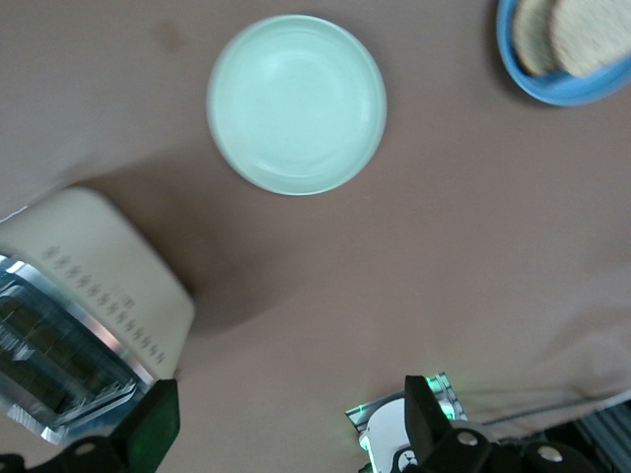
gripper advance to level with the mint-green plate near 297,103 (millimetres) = 306
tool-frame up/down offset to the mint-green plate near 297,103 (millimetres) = 198 up
